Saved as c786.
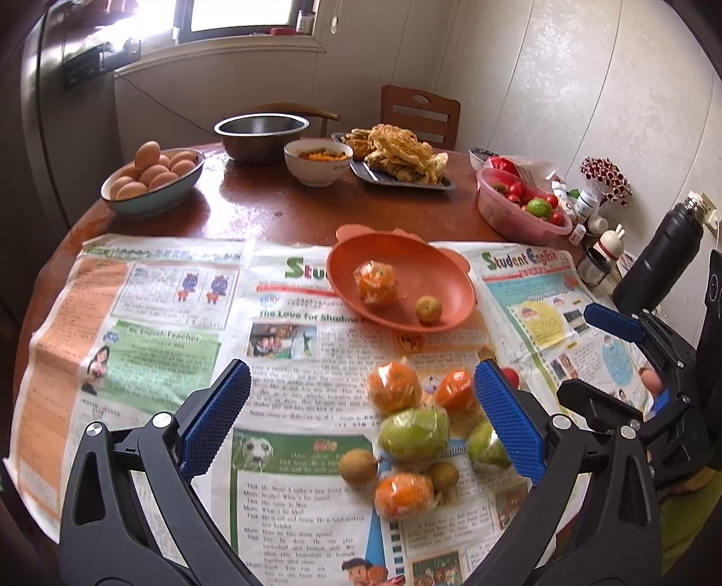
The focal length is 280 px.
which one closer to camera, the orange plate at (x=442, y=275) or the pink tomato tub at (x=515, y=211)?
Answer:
the orange plate
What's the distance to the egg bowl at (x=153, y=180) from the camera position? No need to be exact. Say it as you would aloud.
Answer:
twelve inches
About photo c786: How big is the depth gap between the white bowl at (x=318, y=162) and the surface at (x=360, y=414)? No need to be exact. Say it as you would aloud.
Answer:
seven inches
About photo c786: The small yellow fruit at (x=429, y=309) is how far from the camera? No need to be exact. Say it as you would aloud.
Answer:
ten inches
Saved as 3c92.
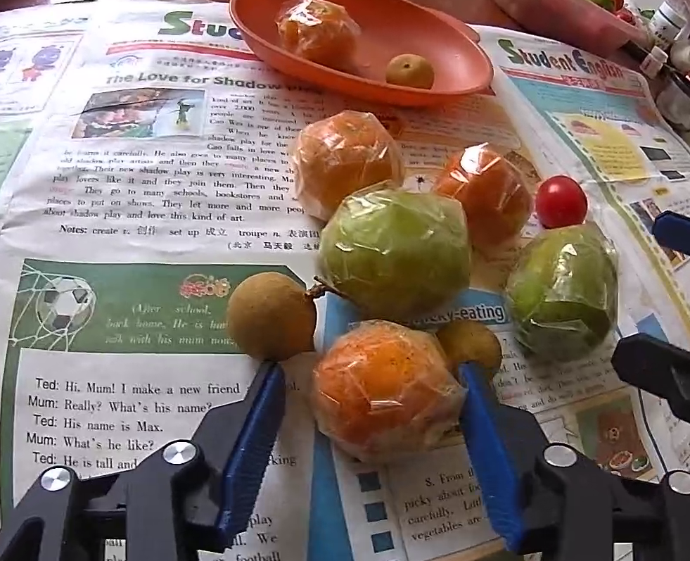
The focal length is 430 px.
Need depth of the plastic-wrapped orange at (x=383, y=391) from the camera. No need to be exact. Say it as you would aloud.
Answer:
four inches
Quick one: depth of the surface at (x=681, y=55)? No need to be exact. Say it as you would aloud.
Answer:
eighteen inches
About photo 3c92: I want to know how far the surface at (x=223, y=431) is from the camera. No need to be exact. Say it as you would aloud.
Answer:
three inches
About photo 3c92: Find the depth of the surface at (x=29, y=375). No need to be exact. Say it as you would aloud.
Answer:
four inches
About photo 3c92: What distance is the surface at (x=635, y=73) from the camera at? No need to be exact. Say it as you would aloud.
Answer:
fifteen inches
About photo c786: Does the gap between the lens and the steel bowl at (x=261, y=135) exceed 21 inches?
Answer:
no
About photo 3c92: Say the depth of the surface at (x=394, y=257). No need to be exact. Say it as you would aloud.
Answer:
five inches
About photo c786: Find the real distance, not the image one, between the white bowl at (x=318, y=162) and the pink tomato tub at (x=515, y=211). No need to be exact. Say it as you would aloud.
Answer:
twelve inches
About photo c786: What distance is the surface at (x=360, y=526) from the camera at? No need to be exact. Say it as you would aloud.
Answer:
five inches
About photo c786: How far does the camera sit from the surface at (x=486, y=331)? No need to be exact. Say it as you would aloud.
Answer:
eleven inches
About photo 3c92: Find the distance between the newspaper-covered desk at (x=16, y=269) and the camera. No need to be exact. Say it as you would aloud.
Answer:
five inches
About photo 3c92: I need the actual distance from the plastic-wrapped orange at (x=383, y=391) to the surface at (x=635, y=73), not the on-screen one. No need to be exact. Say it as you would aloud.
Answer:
twenty inches
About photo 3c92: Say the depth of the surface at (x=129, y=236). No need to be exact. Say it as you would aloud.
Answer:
six inches
